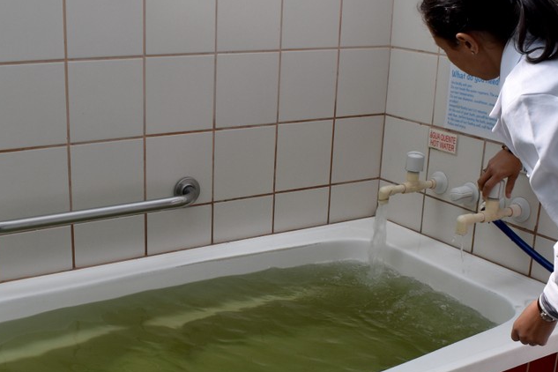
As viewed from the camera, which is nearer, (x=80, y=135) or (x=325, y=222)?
(x=80, y=135)

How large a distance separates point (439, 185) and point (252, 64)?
66cm

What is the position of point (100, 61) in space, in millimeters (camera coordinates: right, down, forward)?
(-443, -310, 2005)

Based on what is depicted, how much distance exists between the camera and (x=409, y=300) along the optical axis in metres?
2.22

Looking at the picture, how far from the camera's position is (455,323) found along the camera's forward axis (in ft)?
6.86

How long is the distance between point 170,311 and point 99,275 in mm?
209

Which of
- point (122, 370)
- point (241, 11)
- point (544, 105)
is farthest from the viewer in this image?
point (241, 11)

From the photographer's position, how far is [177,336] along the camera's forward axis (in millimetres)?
1943

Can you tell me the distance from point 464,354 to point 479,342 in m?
0.08

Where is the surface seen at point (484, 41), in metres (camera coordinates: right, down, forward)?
(0.37, -0.26, 1.48)

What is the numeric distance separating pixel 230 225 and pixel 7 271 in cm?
65

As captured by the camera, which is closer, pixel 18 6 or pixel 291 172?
pixel 18 6

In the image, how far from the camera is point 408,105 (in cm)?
249

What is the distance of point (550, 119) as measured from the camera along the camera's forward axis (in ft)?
4.50

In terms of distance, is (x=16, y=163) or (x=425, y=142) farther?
(x=425, y=142)

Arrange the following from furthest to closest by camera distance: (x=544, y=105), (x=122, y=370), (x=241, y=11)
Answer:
1. (x=241, y=11)
2. (x=122, y=370)
3. (x=544, y=105)

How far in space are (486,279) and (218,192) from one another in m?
0.78

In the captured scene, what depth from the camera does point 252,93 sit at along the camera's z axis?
7.51ft

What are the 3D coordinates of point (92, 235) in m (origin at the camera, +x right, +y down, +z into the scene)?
(-0.49, 0.13, 2.10)

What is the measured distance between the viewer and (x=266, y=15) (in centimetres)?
226

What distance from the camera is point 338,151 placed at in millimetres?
2513

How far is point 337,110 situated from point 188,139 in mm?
515

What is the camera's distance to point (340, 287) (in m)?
2.29
